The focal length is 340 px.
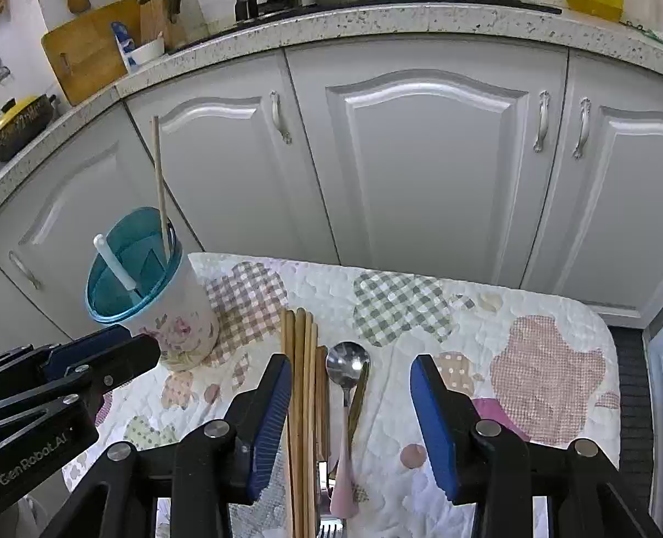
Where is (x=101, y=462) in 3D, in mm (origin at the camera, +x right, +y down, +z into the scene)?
(-55, 45, 56)

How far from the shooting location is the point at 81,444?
7.9 centimetres

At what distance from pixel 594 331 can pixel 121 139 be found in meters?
0.94

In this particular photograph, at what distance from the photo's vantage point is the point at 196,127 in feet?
2.10

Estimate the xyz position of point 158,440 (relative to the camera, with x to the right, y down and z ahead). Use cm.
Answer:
(-18.1, 17.6, 28.4)

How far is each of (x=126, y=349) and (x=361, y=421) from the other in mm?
202

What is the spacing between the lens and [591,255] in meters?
0.56

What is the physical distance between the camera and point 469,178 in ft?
1.80

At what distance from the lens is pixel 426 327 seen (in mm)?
316

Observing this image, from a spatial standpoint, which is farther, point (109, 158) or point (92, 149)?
point (109, 158)

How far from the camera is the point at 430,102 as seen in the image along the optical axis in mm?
467

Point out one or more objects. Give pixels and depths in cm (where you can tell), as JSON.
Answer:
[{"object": "teal-rimmed floral utensil holder", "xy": [150, 295], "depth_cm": 25.8}, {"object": "patchwork-quilt-covered table", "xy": [533, 360], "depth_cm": 26.4}, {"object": "cutting board", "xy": [90, 46]}, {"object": "pink handle", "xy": [345, 416], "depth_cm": 27.1}]

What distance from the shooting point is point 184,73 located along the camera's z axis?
1.760 ft

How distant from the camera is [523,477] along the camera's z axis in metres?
0.05

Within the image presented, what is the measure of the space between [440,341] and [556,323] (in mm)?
126

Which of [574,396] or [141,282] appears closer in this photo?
[574,396]

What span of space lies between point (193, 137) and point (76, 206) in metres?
0.31

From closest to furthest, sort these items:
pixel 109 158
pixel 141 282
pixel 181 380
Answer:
pixel 141 282 < pixel 181 380 < pixel 109 158
